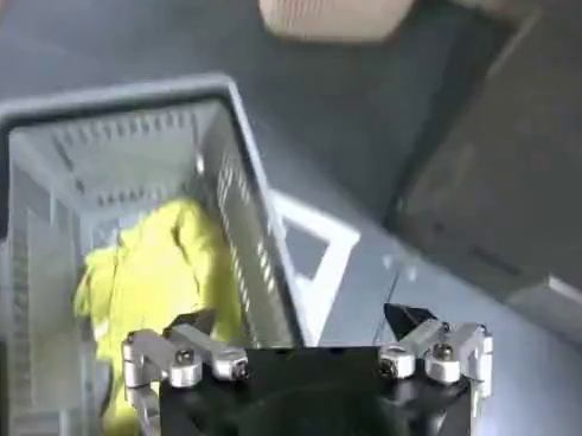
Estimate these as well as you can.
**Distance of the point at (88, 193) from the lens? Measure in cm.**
62.6

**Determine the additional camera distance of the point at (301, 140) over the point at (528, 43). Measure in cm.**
39.5

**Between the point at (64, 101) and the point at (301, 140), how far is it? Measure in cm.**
41.2

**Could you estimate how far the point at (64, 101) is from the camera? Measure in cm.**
50.5

